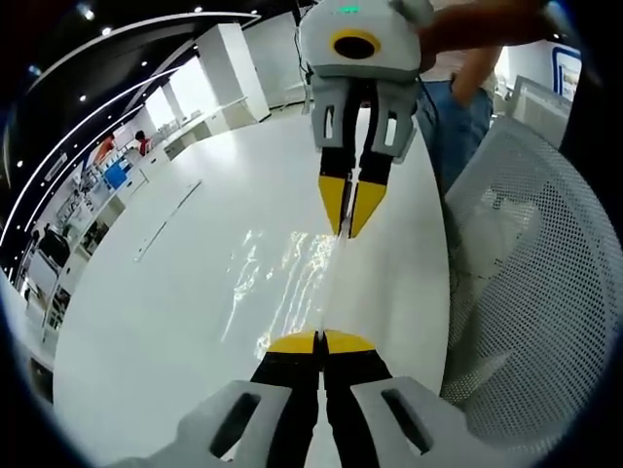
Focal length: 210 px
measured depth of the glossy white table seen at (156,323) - 23.2 centimetres
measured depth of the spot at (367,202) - 15.6 centimetres
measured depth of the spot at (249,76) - 345.8 centimetres
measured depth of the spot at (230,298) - 24.1 centimetres
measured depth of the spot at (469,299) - 17.4 centimetres
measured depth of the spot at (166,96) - 343.7 centimetres
